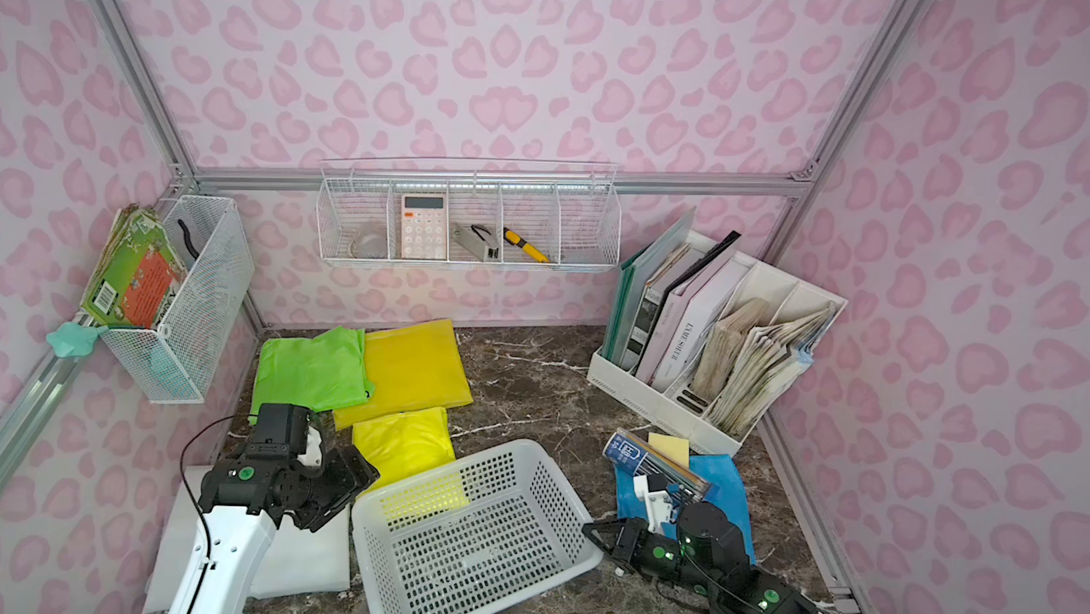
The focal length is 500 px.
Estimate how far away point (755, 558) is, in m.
0.864
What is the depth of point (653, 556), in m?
0.674
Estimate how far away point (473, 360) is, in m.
1.167
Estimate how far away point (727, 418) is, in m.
0.991
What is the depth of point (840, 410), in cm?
91.8
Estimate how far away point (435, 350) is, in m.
1.158
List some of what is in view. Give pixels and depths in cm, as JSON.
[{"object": "pink binder", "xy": [693, 310], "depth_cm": 90.3}, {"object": "white file organizer", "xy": [693, 320], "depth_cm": 90.7}, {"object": "green folder", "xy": [636, 269], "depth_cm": 88.2}]
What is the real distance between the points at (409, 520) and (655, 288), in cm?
62.2
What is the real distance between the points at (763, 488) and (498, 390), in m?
0.552
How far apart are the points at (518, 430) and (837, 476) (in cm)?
60.8
